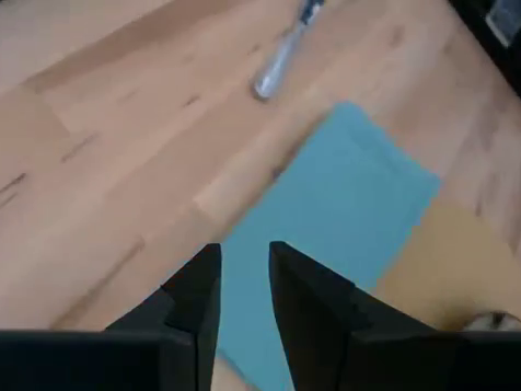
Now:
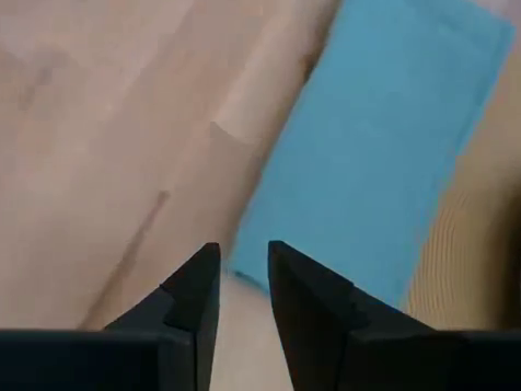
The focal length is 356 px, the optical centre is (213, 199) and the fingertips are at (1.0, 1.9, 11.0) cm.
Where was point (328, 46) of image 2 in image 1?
[296, 158]
